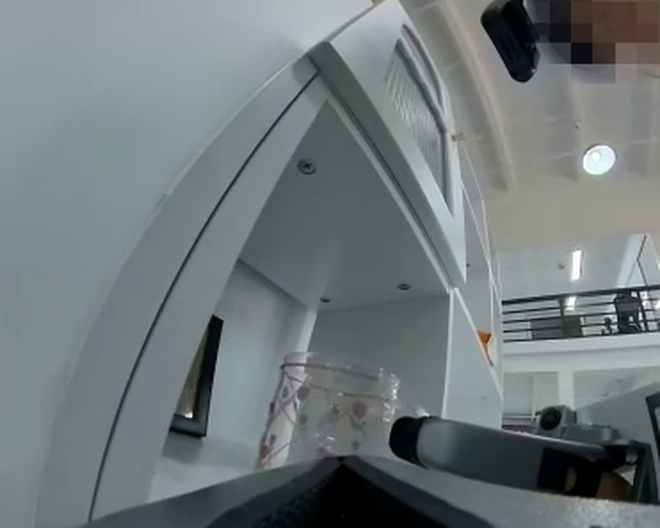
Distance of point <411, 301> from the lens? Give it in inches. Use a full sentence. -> Point <411, 301> is at a depth of 13.5 inches.
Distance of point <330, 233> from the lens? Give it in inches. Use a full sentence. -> Point <330, 233> is at a depth of 11.1 inches.
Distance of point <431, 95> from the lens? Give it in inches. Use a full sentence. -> Point <431, 95> is at a depth of 16.8 inches.
